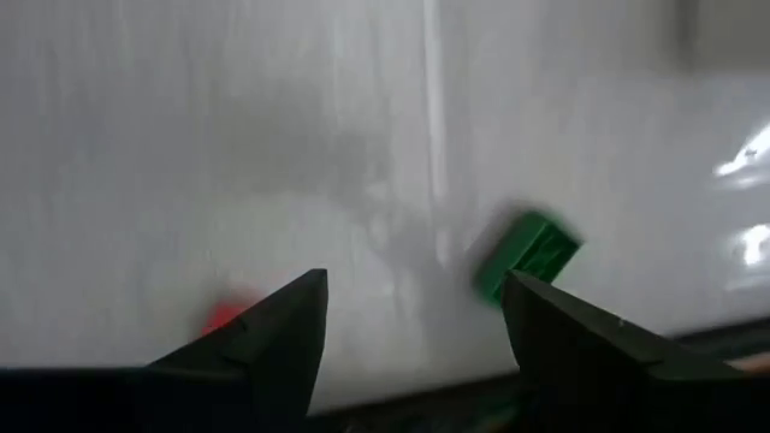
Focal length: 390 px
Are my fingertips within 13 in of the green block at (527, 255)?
Yes.
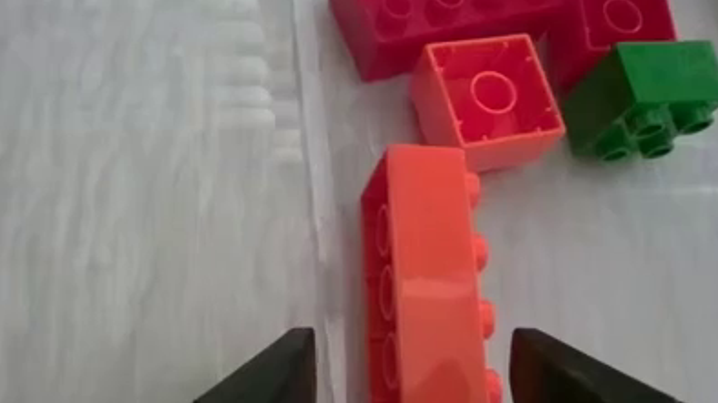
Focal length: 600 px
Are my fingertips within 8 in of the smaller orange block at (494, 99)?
Yes.
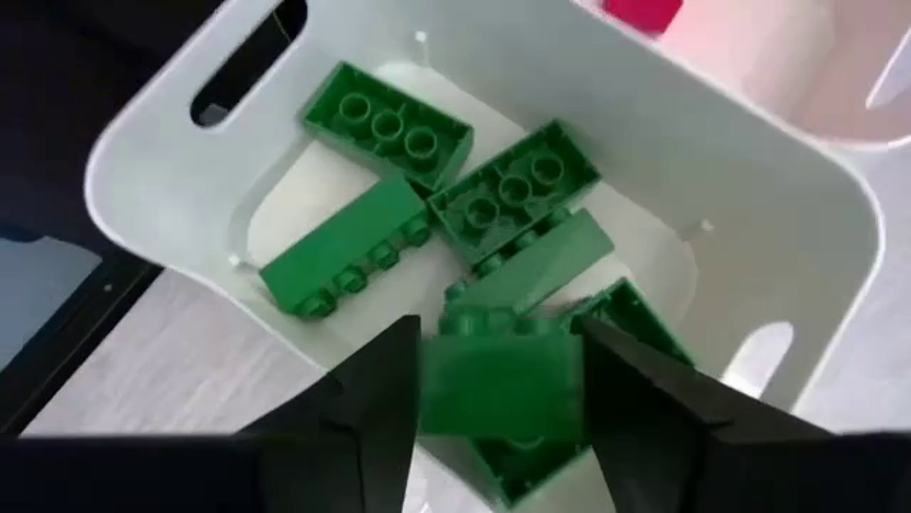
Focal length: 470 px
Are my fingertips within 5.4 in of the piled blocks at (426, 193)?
Yes.
